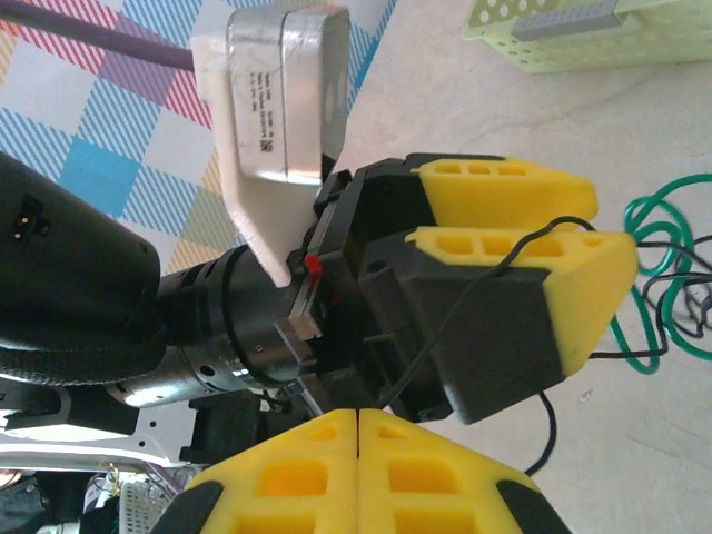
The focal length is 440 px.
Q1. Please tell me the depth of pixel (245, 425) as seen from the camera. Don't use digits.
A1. seventeen inches

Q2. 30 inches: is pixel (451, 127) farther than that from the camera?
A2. no

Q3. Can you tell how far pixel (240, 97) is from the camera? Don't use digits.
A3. four inches

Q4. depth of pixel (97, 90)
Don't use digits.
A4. twenty-three inches

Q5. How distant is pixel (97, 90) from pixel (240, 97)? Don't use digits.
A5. twenty-four inches

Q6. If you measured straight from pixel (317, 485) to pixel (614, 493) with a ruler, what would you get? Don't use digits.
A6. ten inches

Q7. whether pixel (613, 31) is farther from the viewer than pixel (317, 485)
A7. yes

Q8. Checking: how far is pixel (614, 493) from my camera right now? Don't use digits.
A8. ten inches

